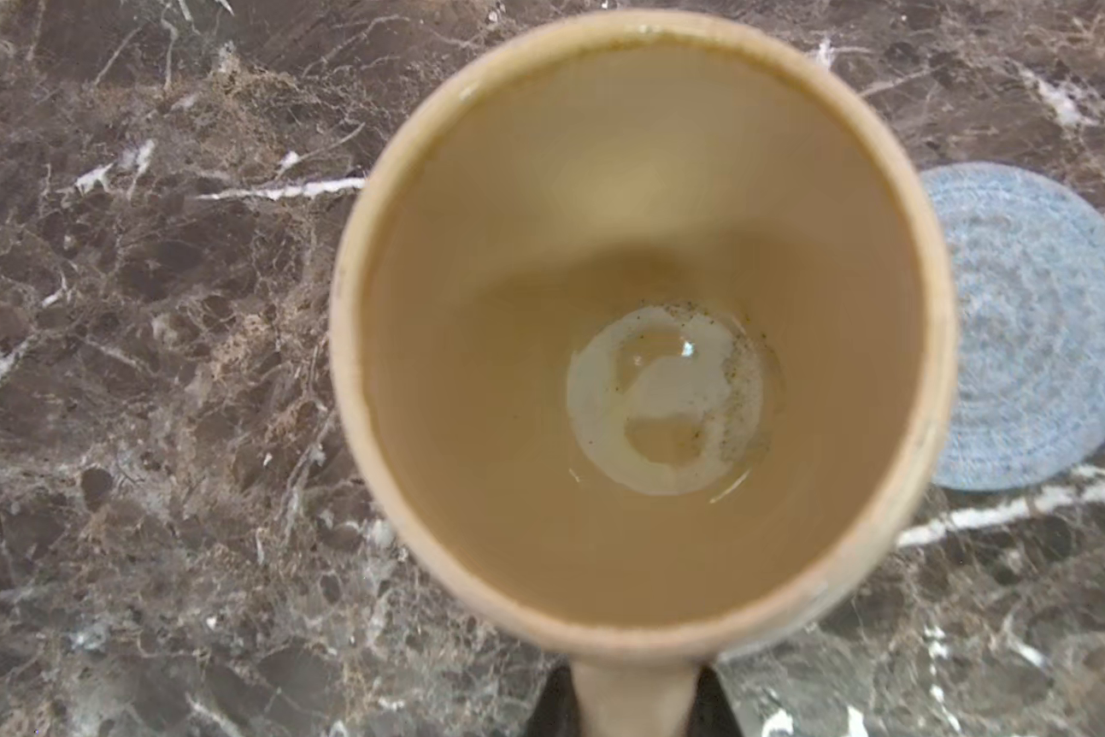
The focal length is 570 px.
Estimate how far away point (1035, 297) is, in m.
0.191
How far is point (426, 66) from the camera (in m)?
0.253
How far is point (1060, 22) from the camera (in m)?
0.211
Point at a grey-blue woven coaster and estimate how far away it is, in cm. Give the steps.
Pixel: (1052, 296)
Endpoints: (1030, 172), (1045, 478)
Apparent span = √((1045 − 1030)² + (478 − 172)²) = 306 px
True span ≈ 9.7 cm
Distance from the camera = focal length × true span ÷ apparent span = 570 × 9.7 ÷ 306 = 18.1 cm
